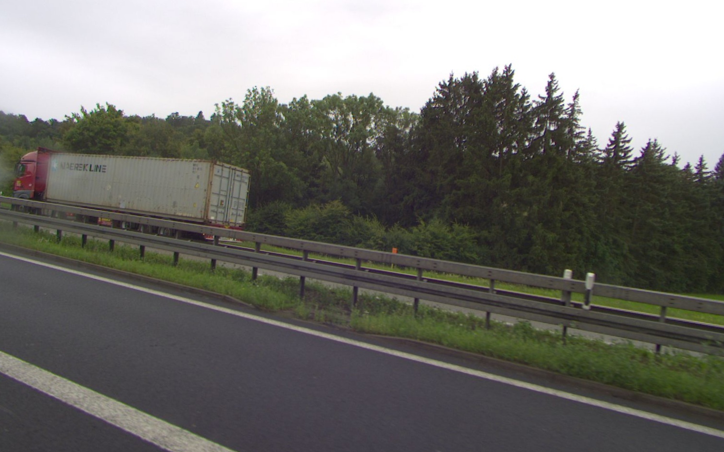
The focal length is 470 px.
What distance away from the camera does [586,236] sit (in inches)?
1751

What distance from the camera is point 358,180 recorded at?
2870 inches

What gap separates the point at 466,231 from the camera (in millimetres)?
42587

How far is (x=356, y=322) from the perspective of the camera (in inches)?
322

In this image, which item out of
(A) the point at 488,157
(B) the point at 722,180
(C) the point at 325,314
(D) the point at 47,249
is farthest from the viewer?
(B) the point at 722,180

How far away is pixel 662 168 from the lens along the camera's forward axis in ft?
173

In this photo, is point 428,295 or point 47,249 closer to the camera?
point 428,295

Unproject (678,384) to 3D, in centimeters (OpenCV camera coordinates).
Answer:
(415, 202, 634)

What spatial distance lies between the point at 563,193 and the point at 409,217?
17.6m

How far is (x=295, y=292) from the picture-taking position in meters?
10.3

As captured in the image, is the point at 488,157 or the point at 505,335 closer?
the point at 505,335

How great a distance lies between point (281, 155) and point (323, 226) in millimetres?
12123

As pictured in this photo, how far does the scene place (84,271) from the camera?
10647 mm

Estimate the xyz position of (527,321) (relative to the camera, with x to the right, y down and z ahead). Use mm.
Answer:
(3295, 1845, 9565)

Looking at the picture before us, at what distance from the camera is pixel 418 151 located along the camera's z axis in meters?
55.5

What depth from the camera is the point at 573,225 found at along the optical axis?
1736 inches

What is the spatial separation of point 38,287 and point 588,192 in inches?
2059

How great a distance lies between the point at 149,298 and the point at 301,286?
3.21m

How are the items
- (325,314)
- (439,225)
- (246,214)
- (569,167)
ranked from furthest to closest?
(569,167)
(439,225)
(246,214)
(325,314)

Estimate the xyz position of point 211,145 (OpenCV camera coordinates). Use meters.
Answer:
(-18.92, -9.73, 59.12)

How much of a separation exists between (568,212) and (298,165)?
32.3m

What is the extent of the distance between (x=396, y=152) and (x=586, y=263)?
23.9 metres

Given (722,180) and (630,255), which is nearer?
(630,255)
